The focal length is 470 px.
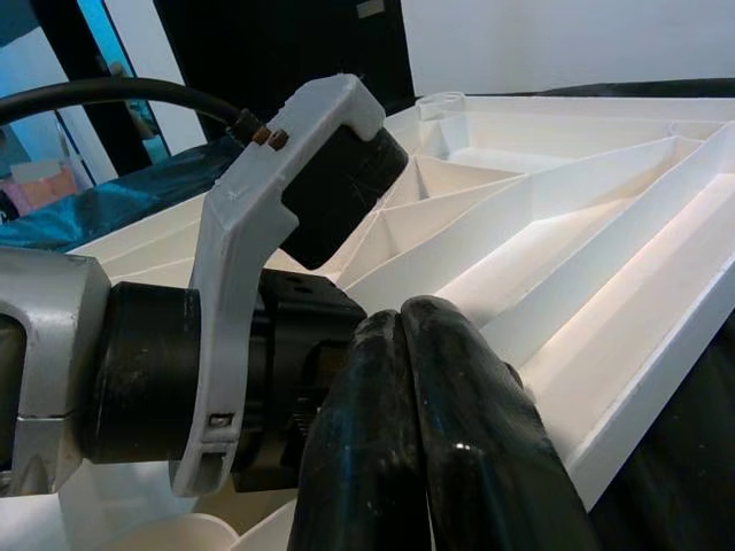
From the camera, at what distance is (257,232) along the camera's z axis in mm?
100

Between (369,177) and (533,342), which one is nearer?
(369,177)

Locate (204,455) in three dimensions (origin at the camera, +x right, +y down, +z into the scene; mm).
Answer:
(-40, 46, 113)

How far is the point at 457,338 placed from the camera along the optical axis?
0.072 meters

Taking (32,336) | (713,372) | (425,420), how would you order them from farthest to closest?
(713,372)
(32,336)
(425,420)

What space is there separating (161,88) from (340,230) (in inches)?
2.10

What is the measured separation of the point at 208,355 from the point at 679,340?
0.157 meters

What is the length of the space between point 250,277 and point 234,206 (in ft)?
0.053

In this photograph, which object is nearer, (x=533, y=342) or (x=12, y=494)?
(x=12, y=494)

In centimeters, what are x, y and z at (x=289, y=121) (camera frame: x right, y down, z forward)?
(-1.9, -3.6, 11.2)

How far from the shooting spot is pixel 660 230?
0.223 meters

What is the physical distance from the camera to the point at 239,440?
0.384ft

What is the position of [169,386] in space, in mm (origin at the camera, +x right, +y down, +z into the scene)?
(-44, 26, 102)

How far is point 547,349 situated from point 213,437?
0.461 feet

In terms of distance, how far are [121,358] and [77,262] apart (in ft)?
0.082

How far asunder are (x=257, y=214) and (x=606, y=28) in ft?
1.847

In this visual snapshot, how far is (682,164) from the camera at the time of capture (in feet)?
0.757

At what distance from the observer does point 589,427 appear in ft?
0.472

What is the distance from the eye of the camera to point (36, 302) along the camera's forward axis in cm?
9.5

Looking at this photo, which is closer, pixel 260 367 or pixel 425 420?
pixel 425 420

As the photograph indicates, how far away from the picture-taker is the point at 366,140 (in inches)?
4.22

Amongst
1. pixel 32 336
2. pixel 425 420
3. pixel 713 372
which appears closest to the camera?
pixel 425 420

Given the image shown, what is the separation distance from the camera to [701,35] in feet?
1.481
